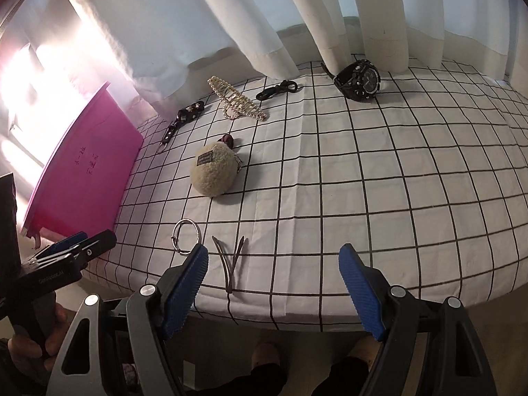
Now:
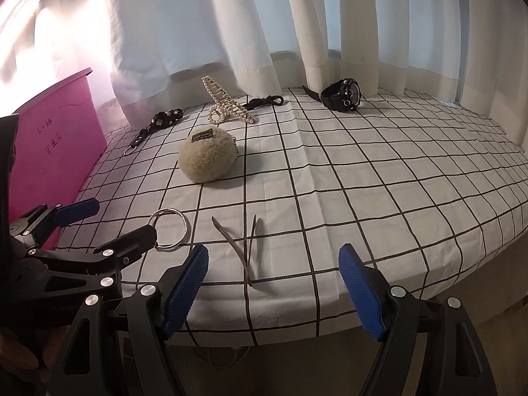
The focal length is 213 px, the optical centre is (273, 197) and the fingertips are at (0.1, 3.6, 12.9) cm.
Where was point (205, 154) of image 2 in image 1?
[206, 179]
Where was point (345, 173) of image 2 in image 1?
[331, 196]
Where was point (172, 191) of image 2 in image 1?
[191, 202]
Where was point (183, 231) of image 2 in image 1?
[196, 241]
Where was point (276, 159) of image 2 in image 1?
[271, 173]
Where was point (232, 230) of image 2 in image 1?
[227, 245]
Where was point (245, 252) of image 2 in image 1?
[232, 266]
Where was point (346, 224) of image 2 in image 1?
[311, 256]
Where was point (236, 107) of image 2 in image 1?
[247, 103]
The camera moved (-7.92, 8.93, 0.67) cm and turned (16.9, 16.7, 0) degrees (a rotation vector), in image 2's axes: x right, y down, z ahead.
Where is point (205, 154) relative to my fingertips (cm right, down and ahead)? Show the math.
Match in image 1: (206, 179)
Lens distortion: small
With the camera's turn undone = (206, 179) rotated by (-16.9, -16.7, 0) degrees = (126, 245)
Shift in y = 245 − 154 = 91 px
Pixels from centre = 245 − 197 = 48 px
Depth = (focal length × move down − pixels from centre × move ahead) / shift = (213 × 8.93 − 48 × 0.67) / 91 = (1902.09 − 32.16) / 91 = 1869.93 / 91 = 20.5 cm
Right of the camera ≈ -6.9 cm
Down from the camera ≈ -4.4 cm
From the fingertips = (right, down, depth) − fingertips = (-6.9, -4.4, 20.5) − (0.1, 3.6, 12.9) = (-7.0, -8.0, 7.6) cm
Between the fingers? no
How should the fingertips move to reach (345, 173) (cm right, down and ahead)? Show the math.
Match in image 1: (331, 196)
Lens distortion: small
With the camera's turn undone = (331, 196) rotated by (-16.9, -16.7, 0) degrees = (268, 260)
Shift in y = 260 − 173 = 87 px
Pixels from centre = 260 − 197 = 63 px
Depth = (focal length × move down − pixels from centre × move ahead) / shift = (213 × 8.93 − 63 × 0.67) / 87 = (1902.09 − 42.21) / 87 = 1859.88 / 87 = 21.4 cm
Right of the camera ≈ 7.6 cm
Down from the camera ≈ -2.5 cm
From the fingertips = (right, down, depth) − fingertips = (7.6, -2.5, 21.4) − (0.1, 3.6, 12.9) = (7.5, -6.1, 8.5) cm
Between the fingers? no
